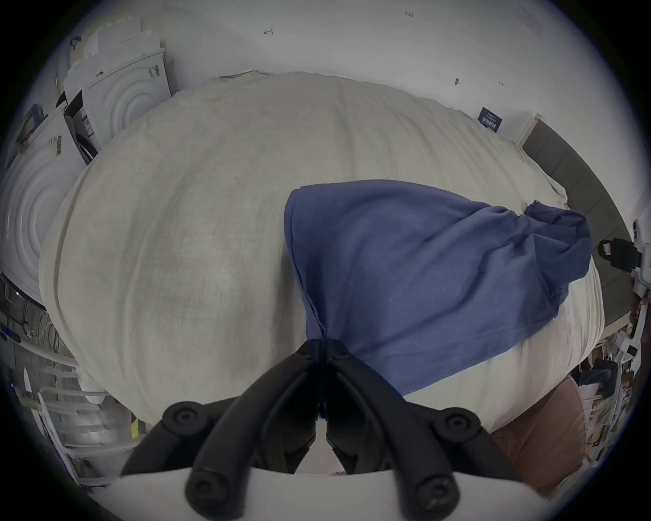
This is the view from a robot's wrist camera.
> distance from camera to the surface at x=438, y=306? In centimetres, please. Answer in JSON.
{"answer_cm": 14.9}
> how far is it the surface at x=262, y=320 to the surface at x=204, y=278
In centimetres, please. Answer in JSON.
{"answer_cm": 6.1}
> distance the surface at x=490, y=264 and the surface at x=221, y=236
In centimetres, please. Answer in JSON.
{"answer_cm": 28.4}
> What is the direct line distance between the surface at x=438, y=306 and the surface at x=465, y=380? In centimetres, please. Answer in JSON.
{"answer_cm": 7.7}
